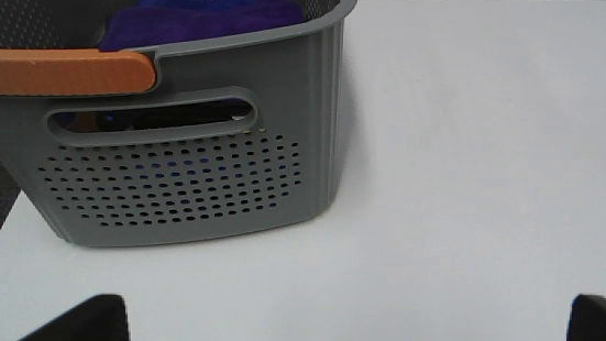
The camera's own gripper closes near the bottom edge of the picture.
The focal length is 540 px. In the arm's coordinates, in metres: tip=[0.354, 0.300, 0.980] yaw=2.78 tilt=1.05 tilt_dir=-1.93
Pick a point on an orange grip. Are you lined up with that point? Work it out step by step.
Orange grip: pixel (77, 72)
Going straight down, the gripper lands: below the image
Error right in the image: about -0.134 m
Error up in the image: about 0.165 m
Image right, in the arm's axes = (cos(yaw), sin(yaw)) = (cos(2.78), sin(2.78)) = (-0.935, 0.354)
Image up, in the arm's axes = (-sin(yaw), cos(yaw)) = (-0.354, -0.935)
Move = error right * image right + error up * image up = -0.134 * (-0.935, 0.354) + 0.165 * (-0.354, -0.935) = (0.067, -0.202) m
Goal = tip + move = (0.354, 0.300) + (0.067, -0.202) = (0.421, 0.098) m
Length of the move = sqrt(0.067^2 + (-0.202)^2) = 0.213 m
Lined up (within 0.02 m)? 0.213 >= 0.02, so no
